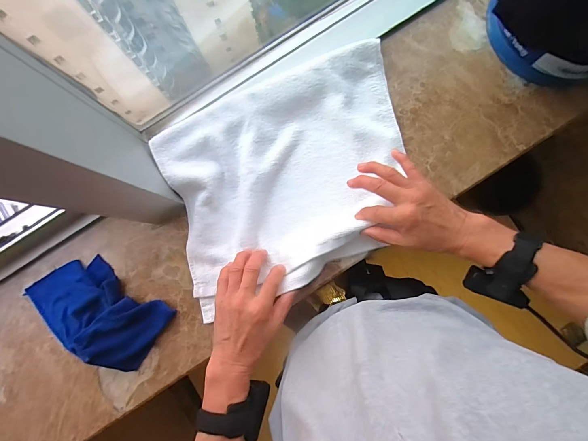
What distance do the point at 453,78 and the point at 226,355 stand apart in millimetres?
533

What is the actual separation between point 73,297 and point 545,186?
4.627 feet

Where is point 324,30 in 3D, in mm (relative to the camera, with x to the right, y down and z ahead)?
(51, -319, 518)

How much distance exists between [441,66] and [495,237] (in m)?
0.296

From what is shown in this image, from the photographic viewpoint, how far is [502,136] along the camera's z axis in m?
0.481

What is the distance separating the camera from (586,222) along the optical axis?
3.435 ft

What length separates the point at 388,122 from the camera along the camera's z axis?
1.589 feet

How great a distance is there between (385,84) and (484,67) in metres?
0.159

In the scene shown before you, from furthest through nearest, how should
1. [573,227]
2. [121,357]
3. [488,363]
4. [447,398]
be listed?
[573,227]
[121,357]
[488,363]
[447,398]

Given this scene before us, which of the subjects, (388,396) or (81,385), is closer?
(388,396)

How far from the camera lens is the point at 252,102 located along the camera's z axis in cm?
47.5

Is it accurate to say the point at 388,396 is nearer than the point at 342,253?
Yes

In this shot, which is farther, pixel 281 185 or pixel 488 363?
pixel 281 185

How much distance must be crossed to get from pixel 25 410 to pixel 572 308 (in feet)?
2.422

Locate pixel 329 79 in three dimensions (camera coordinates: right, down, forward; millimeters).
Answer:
(54, -216, 474)

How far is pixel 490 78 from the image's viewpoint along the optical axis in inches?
19.21

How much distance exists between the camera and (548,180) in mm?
1081

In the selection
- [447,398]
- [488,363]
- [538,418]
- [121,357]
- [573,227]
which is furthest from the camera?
[573,227]

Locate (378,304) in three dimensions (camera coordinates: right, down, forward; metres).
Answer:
(0.111, 0.110, 0.405)

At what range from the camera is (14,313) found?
48.3cm

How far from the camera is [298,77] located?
47.4 centimetres

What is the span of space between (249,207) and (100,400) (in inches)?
14.47

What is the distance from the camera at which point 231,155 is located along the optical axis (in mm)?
482
